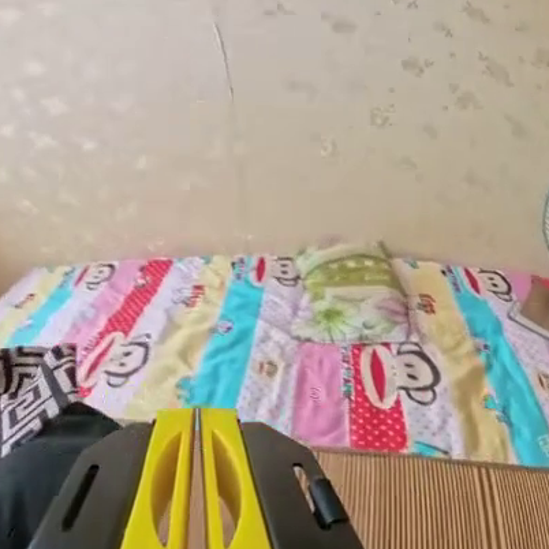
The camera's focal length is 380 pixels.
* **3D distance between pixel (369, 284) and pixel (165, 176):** 0.736 m.
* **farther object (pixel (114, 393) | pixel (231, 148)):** Pixel (231, 148).
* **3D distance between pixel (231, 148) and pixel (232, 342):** 0.634 m.
